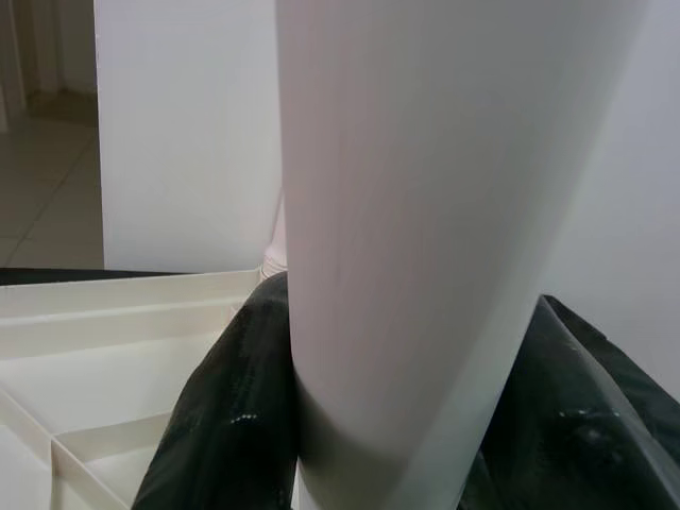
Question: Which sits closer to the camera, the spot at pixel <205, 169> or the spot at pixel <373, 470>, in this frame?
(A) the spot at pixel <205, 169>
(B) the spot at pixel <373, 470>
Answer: B

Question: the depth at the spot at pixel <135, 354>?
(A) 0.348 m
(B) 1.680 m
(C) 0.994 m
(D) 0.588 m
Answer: A

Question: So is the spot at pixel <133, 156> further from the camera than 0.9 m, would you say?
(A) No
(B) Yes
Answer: A

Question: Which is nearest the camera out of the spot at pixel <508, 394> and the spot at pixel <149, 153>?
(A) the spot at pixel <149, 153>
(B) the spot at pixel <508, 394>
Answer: B

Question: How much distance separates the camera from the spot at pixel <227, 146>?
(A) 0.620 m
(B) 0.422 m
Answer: B

